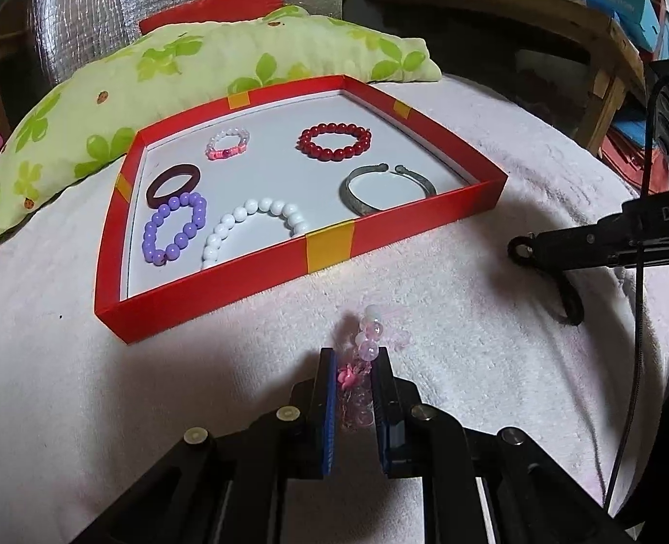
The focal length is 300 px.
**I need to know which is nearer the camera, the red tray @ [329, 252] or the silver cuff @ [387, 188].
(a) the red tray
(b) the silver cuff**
a

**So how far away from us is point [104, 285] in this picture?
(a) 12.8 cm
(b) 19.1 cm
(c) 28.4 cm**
a

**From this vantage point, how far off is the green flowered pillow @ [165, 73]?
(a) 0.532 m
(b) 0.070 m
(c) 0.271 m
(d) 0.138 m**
c

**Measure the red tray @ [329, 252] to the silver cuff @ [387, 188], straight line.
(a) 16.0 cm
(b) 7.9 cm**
b

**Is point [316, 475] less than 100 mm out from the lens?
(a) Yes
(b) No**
a

